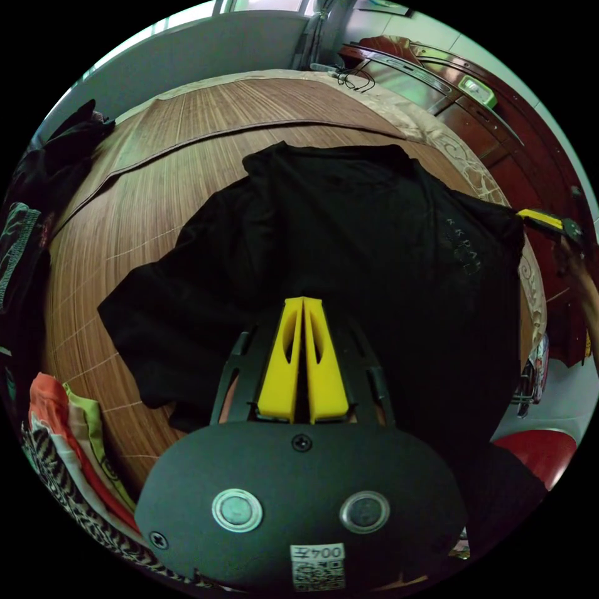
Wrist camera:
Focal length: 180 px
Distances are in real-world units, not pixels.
1. Between point x=216, y=191 and point x=341, y=382, how far is it? Tell me briefly.
Roughly 24.6cm in a straight line.
2. Point x=341, y=382 vs point x=216, y=191: is the first one nearer the camera? (Y/N)
Y
3. Kindly provide the distance between point x=160, y=304 and point x=404, y=233. Tell me briefly.
I'd say 31.8cm.
4. Any idea how far point x=220, y=295 is from point x=426, y=197? Tell me briefly.
My estimate is 39.8cm.
5. Let me know whether point x=404, y=233 is farther from the camera than 50cm. (Y/N)
N
